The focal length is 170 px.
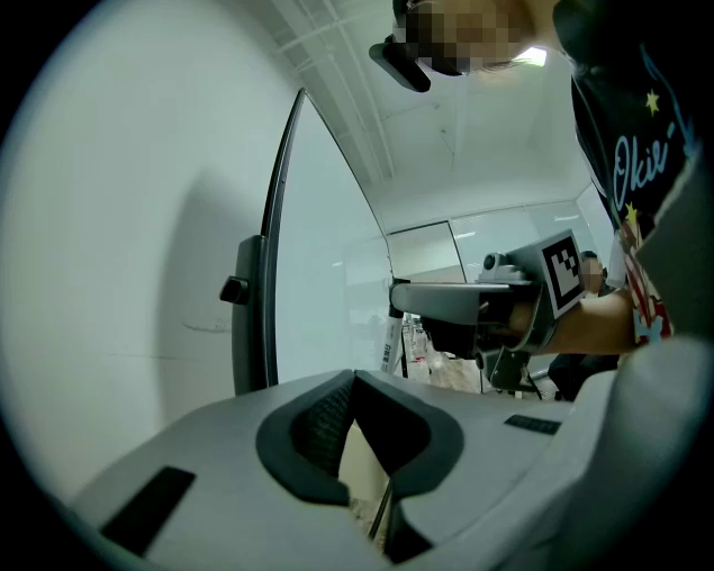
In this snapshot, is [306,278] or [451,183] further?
[451,183]

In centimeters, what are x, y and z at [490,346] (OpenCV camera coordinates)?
(12.6, 5.7, 13.0)

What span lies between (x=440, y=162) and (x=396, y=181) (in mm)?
804

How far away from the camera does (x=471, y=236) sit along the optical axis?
1.914m

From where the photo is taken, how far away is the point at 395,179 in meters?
2.418

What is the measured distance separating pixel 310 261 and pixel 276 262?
0.088 metres

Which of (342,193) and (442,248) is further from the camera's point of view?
(442,248)

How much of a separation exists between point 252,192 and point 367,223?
0.480 m

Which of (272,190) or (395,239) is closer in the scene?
(272,190)

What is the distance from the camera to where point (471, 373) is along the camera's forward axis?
6.696ft

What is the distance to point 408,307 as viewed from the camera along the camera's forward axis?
138 millimetres

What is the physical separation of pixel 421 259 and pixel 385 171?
1.492 meters

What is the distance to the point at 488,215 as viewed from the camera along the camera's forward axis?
6.114ft

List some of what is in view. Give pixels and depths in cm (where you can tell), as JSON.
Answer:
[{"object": "clamp knob", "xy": [234, 291], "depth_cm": 12.1}, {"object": "marker", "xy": [390, 347]}]

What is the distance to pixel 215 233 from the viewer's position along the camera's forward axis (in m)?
0.347

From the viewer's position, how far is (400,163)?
2274mm

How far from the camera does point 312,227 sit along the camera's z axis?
0.274 metres

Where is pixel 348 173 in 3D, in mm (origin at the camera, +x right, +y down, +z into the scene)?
(-33, -420, 569)
